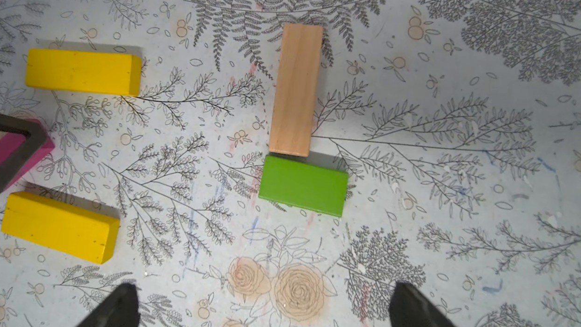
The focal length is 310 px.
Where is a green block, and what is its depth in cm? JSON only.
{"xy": [307, 187], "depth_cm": 22.2}
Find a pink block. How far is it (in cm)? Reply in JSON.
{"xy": [10, 138], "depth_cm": 22.7}
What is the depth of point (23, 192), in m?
0.256
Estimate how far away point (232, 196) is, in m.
0.243
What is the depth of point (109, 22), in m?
0.266
